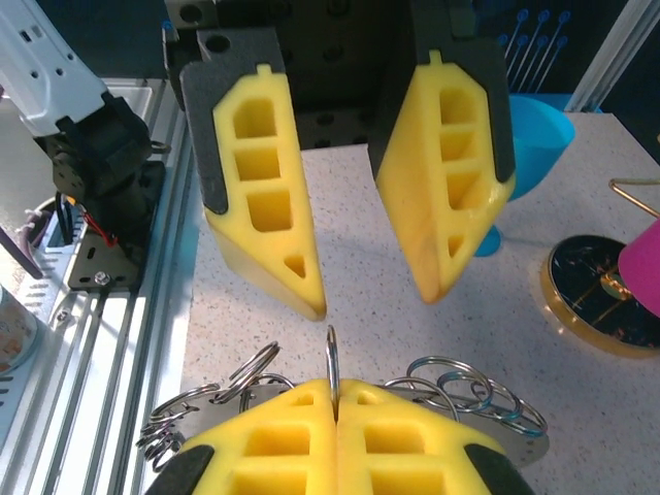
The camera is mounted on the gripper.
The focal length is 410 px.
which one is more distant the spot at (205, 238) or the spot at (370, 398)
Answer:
The more distant is the spot at (205, 238).
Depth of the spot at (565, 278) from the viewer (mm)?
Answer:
455 millimeters.
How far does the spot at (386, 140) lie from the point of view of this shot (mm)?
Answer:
Roughly 143 millimeters.
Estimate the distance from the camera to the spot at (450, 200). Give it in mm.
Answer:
Its depth is about 117 millimeters.
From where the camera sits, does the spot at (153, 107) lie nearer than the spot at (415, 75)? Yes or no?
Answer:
no
